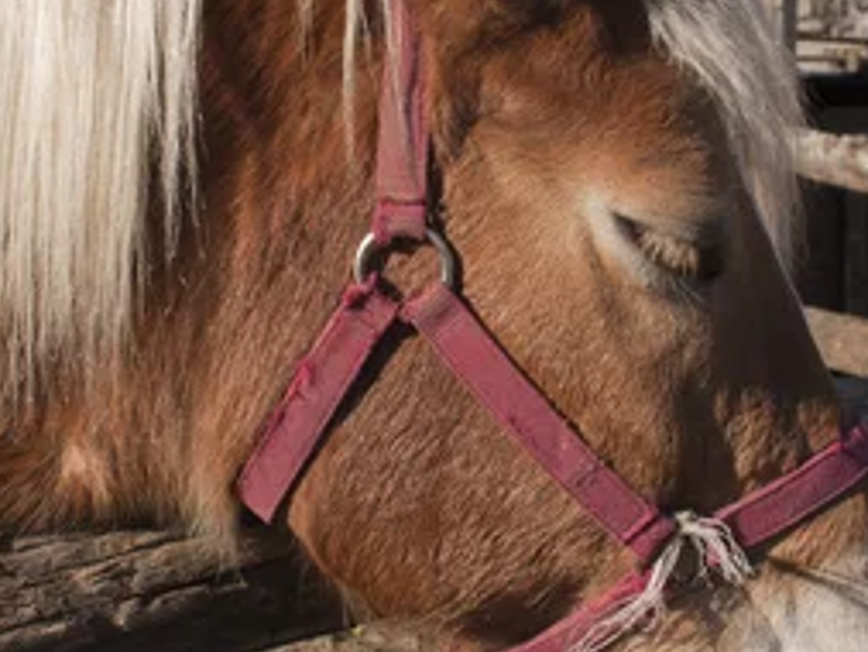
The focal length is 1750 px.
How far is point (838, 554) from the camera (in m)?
0.921
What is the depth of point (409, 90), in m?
0.895
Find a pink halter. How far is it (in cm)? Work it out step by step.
Location: (499, 399)
Endpoints: (361, 241), (663, 571)
Apparent span = √((663 − 361)² + (571 − 241)²) = 447 px
True span ≈ 22.8 cm
Distance = focal length × true span ÷ apparent span = 1750 × 22.8 ÷ 447 = 89.3 cm
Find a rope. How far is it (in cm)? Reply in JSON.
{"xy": [653, 595], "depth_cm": 90.2}
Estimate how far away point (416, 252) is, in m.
0.894
